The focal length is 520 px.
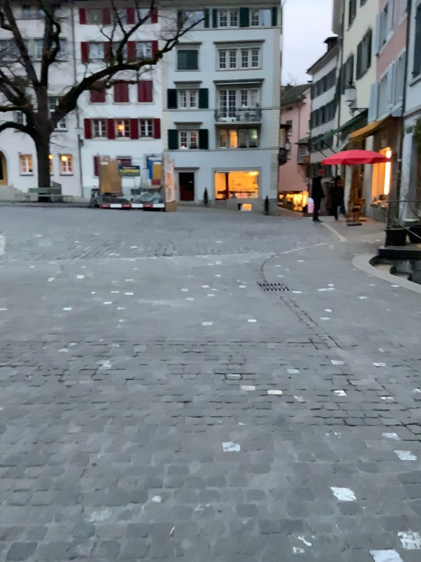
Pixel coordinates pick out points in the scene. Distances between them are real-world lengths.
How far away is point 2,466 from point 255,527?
48.4 inches

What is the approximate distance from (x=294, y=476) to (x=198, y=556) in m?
0.70

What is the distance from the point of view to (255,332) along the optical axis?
4.78 m

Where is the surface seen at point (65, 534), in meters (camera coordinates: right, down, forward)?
(-0.55, 0.96, 1.96)

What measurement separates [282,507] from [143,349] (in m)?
2.27

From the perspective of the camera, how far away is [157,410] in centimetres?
310

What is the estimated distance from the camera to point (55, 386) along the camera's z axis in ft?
11.3

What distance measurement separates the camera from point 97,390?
3.37 meters

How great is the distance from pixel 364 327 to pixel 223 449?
107 inches

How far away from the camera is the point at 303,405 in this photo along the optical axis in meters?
3.23

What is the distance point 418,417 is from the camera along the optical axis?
10.1 ft

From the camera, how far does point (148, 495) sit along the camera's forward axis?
2232 millimetres

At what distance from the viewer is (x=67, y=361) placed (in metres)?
3.91

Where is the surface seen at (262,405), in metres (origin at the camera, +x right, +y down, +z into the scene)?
(0.32, 0.77, 3.22)

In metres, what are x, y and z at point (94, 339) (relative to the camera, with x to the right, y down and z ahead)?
(-1.00, 0.51, 4.45)

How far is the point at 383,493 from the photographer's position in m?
2.30

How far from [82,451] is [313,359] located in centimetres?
211
